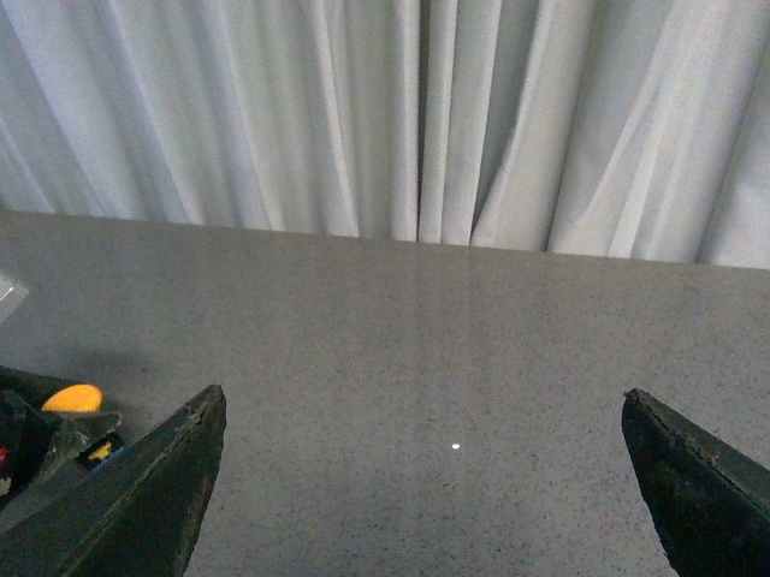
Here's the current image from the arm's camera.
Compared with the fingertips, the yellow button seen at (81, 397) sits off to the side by 9 in to the left.
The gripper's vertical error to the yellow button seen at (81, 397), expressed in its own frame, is 6 in down.
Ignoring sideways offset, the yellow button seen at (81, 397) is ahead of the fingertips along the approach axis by 7 in.
